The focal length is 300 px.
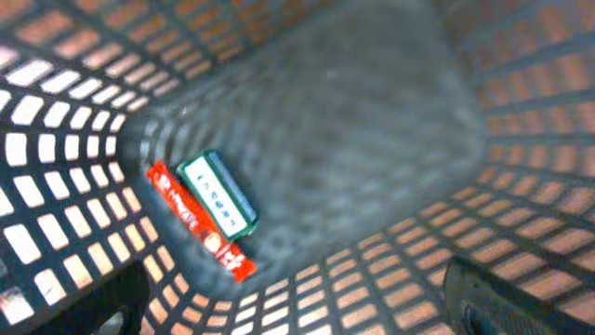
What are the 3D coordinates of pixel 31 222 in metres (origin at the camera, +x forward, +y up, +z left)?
(0.209, -0.038, 0.187)

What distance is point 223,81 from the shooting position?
12.53 inches

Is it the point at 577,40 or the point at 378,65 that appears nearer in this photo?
the point at 577,40

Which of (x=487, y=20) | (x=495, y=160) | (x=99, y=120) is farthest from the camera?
(x=495, y=160)

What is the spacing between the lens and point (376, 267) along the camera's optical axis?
0.267 meters

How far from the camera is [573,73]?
0.200 m

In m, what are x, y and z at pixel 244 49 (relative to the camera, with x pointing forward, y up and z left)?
(0.302, 0.119, 0.055)

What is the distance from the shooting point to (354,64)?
316 mm

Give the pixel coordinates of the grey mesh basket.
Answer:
(521, 140)

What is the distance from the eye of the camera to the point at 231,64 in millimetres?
312

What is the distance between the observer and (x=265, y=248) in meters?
0.339

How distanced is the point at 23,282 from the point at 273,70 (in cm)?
26.3

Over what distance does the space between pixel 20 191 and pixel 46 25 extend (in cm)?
12.0

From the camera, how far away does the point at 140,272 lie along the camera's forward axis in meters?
0.092

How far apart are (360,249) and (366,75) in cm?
18.0

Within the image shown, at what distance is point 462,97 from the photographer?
31.1 centimetres

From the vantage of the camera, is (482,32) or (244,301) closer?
(482,32)

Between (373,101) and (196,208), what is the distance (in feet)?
0.721
